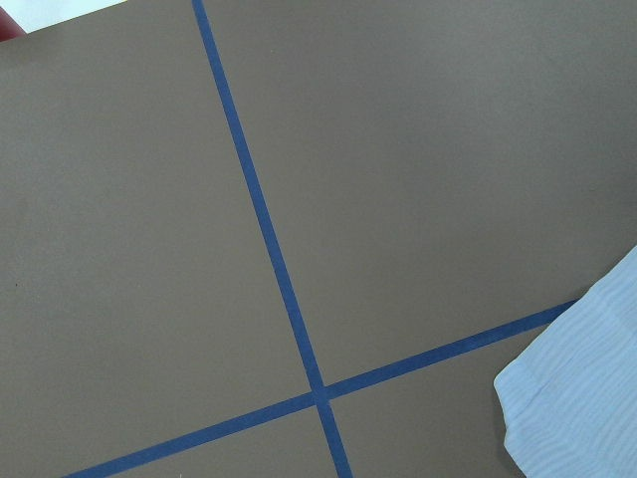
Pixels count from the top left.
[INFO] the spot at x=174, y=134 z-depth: 0.405 metres
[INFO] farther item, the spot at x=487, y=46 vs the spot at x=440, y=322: The spot at x=487, y=46
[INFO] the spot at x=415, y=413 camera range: 0.339 metres
